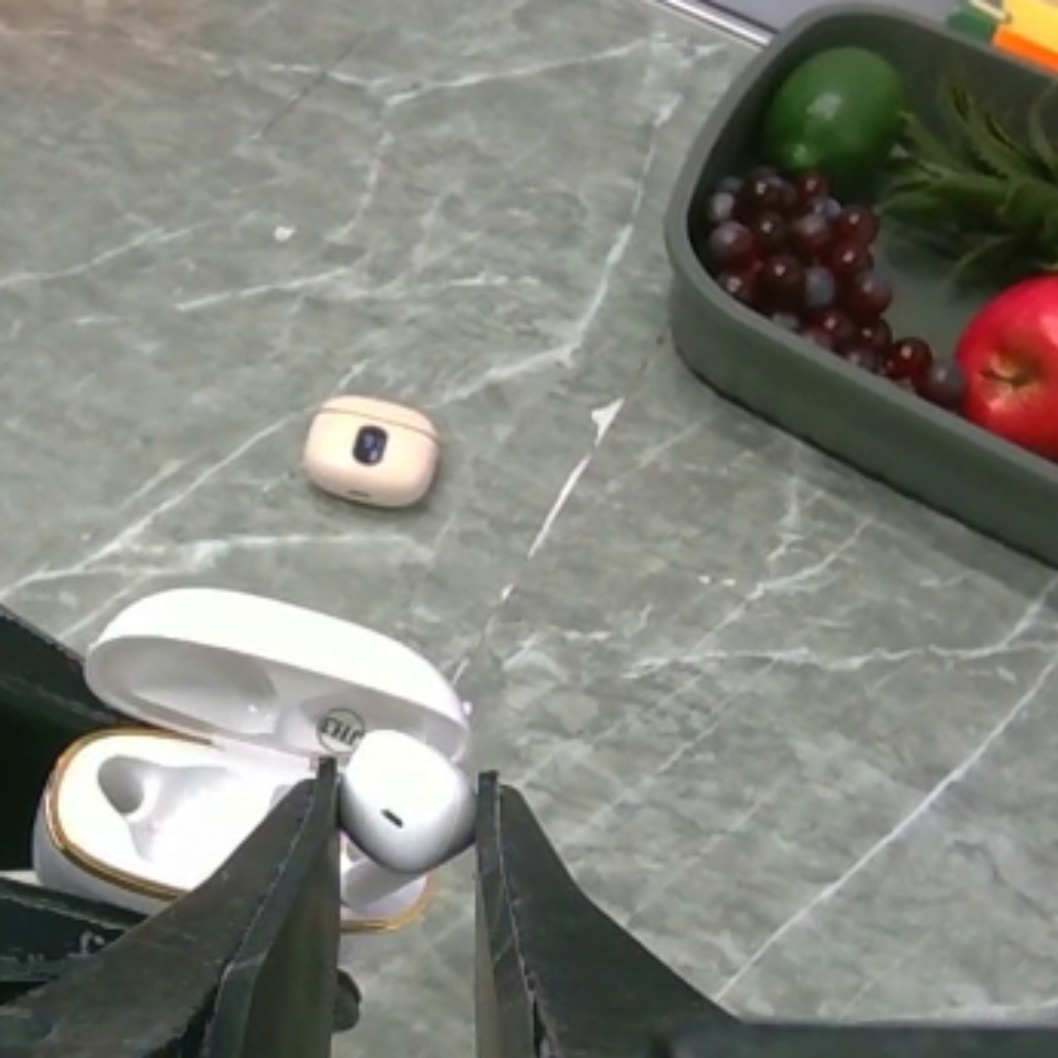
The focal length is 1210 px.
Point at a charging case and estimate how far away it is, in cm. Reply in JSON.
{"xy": [253, 688], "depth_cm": 16.5}
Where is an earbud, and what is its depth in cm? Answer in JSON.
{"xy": [403, 792], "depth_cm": 13.9}
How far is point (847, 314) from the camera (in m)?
0.53
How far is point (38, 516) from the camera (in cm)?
48.0
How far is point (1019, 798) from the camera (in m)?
0.47
